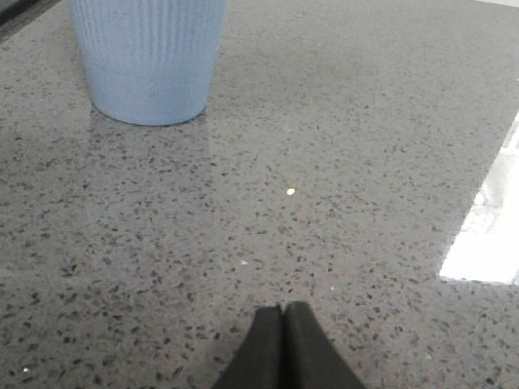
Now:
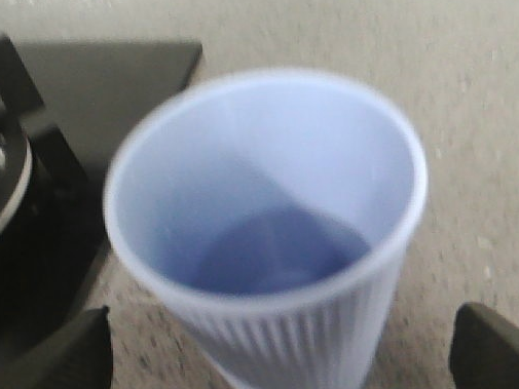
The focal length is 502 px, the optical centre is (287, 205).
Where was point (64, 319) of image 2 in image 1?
out of view
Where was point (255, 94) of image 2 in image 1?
out of view
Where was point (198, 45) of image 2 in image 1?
out of view
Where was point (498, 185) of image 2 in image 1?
[316, 55]
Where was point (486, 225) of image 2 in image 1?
[304, 68]
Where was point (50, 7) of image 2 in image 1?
out of view
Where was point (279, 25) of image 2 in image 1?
out of view
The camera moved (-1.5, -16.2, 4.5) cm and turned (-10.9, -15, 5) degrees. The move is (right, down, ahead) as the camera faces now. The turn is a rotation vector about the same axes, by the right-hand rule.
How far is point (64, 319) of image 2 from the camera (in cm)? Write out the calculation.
In image 1: out of view, so can't triangulate
Estimated depth ≈ 22.7 cm
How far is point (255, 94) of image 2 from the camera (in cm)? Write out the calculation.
In image 1: out of view, so can't triangulate
Estimated depth ≈ 16.2 cm
